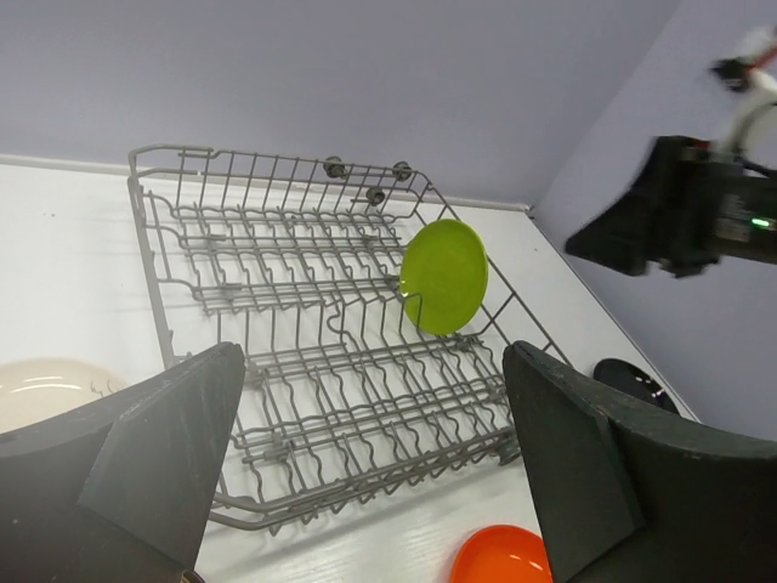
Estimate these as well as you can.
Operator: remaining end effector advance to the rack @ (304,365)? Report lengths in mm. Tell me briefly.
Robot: 191mm forward.
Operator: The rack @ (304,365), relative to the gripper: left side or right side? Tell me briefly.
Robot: It's left for the rack @ (304,365).
